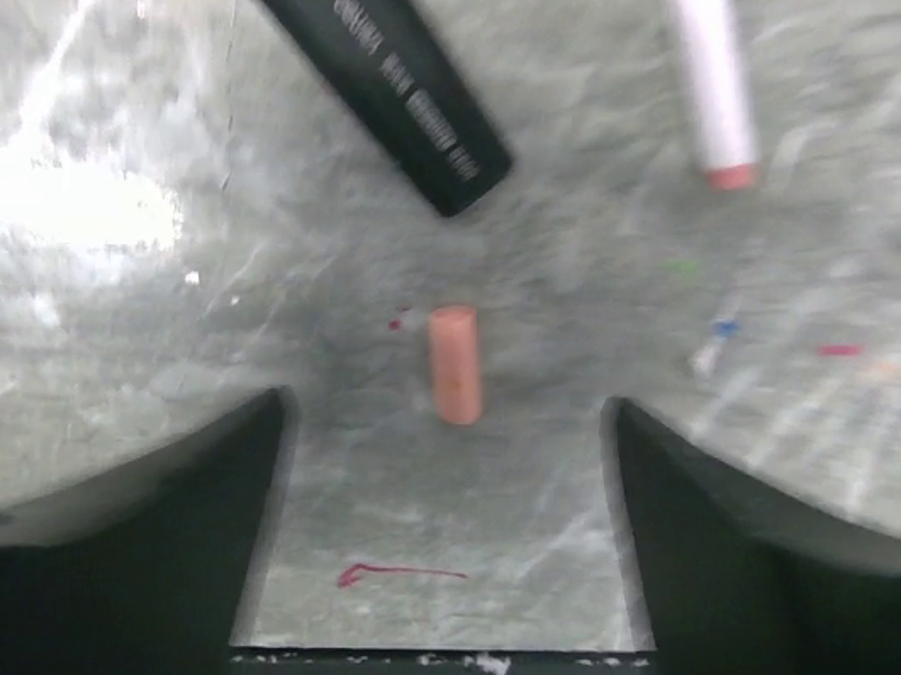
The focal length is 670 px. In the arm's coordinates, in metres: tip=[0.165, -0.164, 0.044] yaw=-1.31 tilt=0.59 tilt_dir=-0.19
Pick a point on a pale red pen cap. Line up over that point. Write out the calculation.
Pale red pen cap: pixel (455, 363)
Where the gripper would land: (417, 350)
Error right in the image ≈ 0.009 m
Error up in the image ≈ -0.001 m
Image right, in the arm's axes = (cos(yaw), sin(yaw)) = (cos(-1.31), sin(-1.31)) = (0.258, -0.966)
Image up, in the arm's axes = (-sin(yaw), cos(yaw)) = (0.966, 0.258)
Move = error right × image right + error up × image up = 0.009 × (0.258, -0.966) + (-0.001) × (0.966, 0.258) = (0.001, -0.009) m
New position = tip + move = (0.165, -0.164) + (0.001, -0.009) = (0.166, -0.173) m
Distance to move = √(0.001² + (-0.009)²) = 0.009 m
Lined up before moving (within 0.02 m)? 0.009 < 0.02, so yes
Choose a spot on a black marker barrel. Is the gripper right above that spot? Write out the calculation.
Black marker barrel: pixel (379, 73)
Where the gripper would land: (417, 350)
Error right in the image ≈ -0.009 m
Error up in the image ≈ 0.071 m
Image right, in the arm's axes = (cos(yaw), sin(yaw)) = (cos(-1.31), sin(-1.31)) = (0.258, -0.966)
Image up, in the arm's axes = (-sin(yaw), cos(yaw)) = (0.966, 0.258)
Move = error right × image right + error up × image up = -0.009 × (0.258, -0.966) + 0.071 × (0.966, 0.258) = (0.066, 0.027) m
New position = tip + move = (0.165, -0.164) + (0.066, 0.027) = (0.231, -0.137) m
Distance to move = √(0.066² + 0.027²) = 0.071 m
Lined up (within 0.02 m)? 0.071 ≥ 0.02, so no
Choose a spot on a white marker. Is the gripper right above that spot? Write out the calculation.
White marker: pixel (705, 56)
Where the gripper would land: (417, 350)
Error right in the image ≈ 0.072 m
Error up in the image ≈ 0.075 m
Image right, in the arm's axes = (cos(yaw), sin(yaw)) = (cos(-1.31), sin(-1.31)) = (0.258, -0.966)
Image up, in the arm's axes = (-sin(yaw), cos(yaw)) = (0.966, 0.258)
Move = error right × image right + error up × image up = 0.072 × (0.258, -0.966) + 0.075 × (0.966, 0.258) = (0.091, -0.050) m
New position = tip + move = (0.165, -0.164) + (0.091, -0.050) = (0.256, -0.214) m
Distance to move = √(0.091² + (-0.050)²) = 0.104 m
Lined up (within 0.02 m)? 0.104 ≥ 0.02, so no
